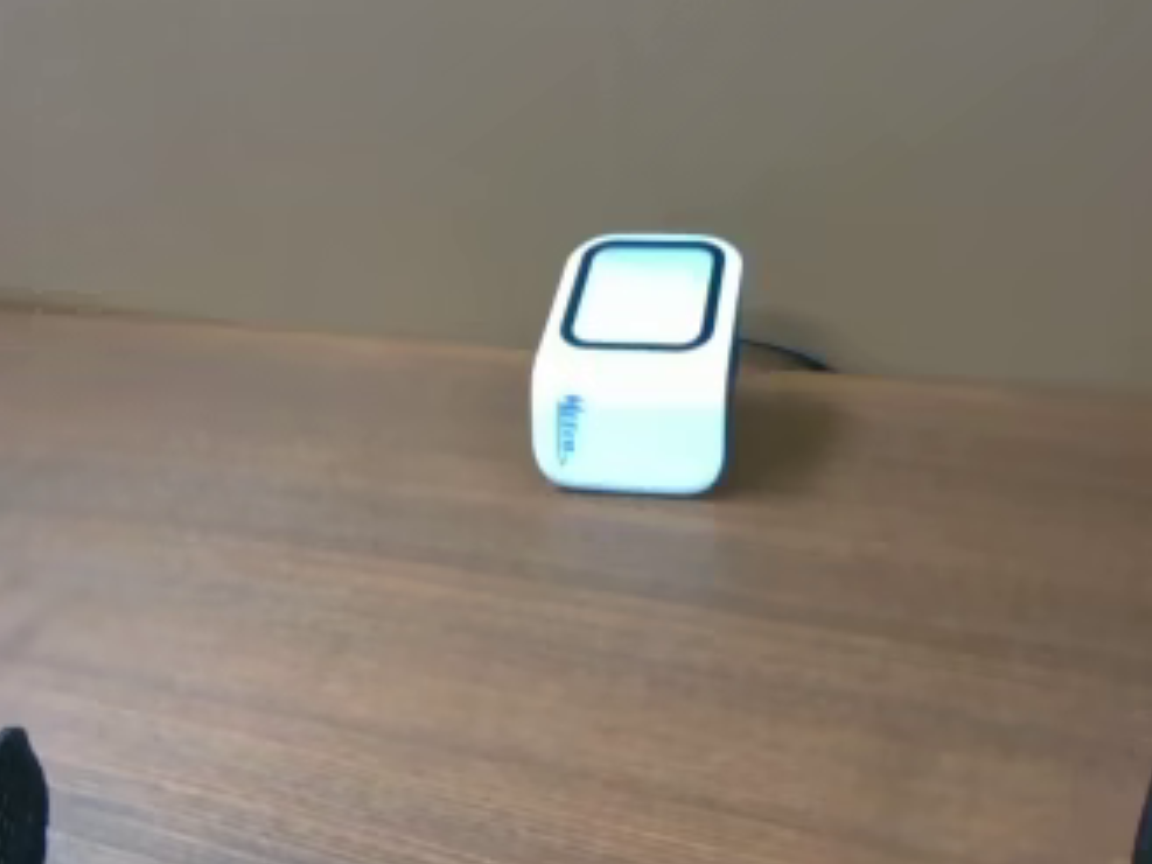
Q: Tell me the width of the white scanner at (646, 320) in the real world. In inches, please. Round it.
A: 4 in
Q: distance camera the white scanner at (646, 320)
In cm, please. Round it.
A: It's roughly 54 cm from the lens.
